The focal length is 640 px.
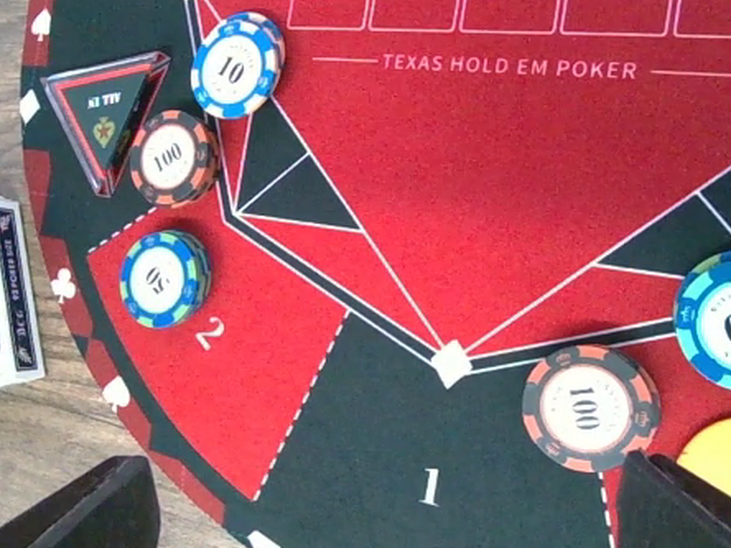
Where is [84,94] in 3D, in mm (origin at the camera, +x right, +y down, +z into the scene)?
(-131, -84, 298)

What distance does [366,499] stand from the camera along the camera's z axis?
0.245 m

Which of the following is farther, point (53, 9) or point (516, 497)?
point (53, 9)

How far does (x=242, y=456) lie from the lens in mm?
265

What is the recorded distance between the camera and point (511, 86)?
23.0 centimetres

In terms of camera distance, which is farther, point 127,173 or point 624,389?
point 127,173

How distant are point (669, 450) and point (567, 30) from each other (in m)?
0.147

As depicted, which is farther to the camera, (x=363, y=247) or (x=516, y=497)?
(x=363, y=247)

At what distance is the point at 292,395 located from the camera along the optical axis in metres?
0.258

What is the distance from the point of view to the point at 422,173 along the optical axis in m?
0.242

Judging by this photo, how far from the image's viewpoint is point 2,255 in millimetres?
305

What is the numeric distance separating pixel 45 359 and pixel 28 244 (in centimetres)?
5.8

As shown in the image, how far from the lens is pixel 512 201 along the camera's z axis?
9.01 inches

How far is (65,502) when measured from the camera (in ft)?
0.247

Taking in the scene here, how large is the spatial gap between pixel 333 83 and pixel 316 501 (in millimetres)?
166

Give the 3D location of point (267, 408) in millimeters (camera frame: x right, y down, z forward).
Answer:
(-40, 55, 262)

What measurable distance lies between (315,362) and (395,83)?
11.4cm

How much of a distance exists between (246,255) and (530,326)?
0.392ft

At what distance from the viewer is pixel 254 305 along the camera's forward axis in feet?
0.875

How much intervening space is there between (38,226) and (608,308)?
0.864 ft

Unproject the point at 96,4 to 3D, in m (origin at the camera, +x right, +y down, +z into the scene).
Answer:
(-0.130, -0.131, 0.307)

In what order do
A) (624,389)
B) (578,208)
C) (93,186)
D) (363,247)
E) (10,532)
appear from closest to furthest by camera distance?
(10,532)
(624,389)
(578,208)
(363,247)
(93,186)

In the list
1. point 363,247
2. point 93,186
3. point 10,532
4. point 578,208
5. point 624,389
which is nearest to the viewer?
point 10,532
